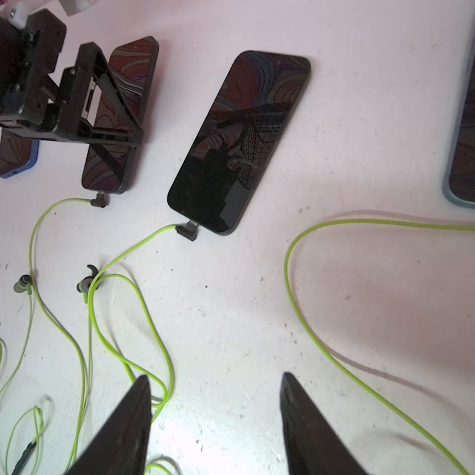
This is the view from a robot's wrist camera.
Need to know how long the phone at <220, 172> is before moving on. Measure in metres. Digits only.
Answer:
0.152
